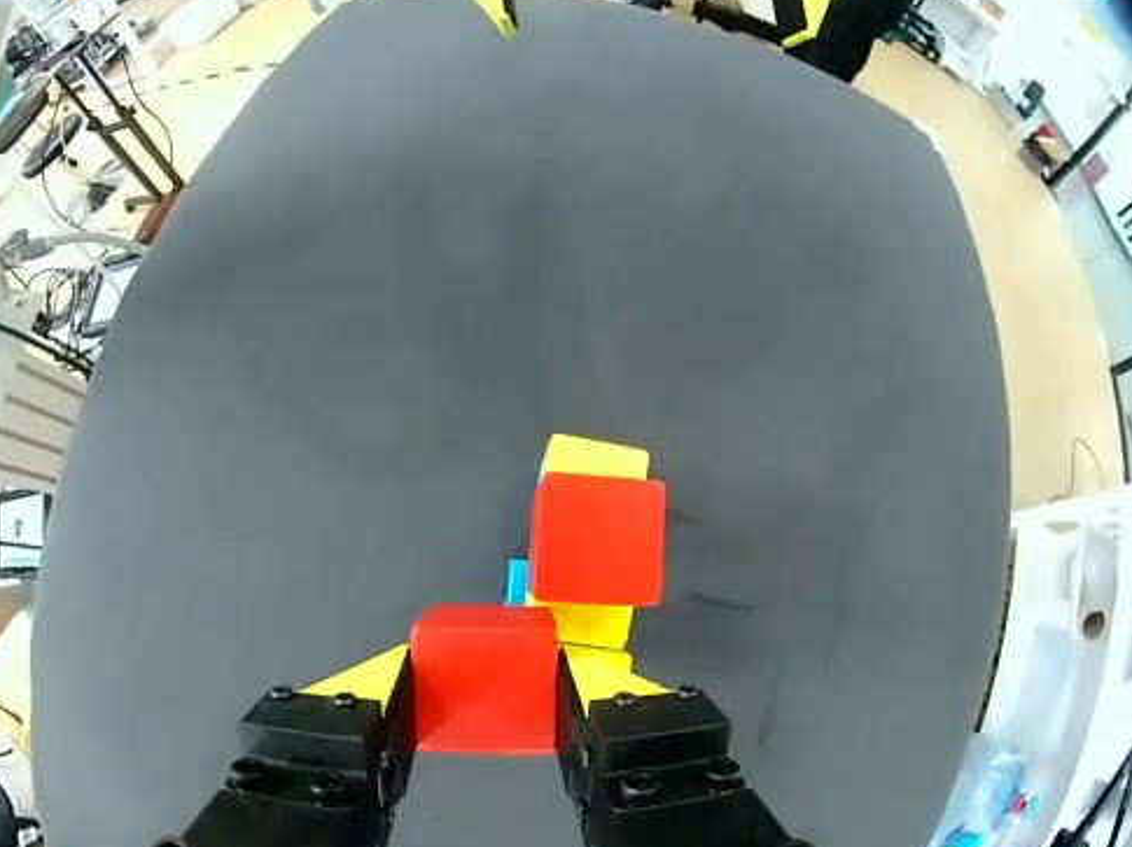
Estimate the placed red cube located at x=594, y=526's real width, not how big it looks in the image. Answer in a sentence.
I'd put it at 3.1 cm.
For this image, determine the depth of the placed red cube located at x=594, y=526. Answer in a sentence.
That's 11.0 cm.
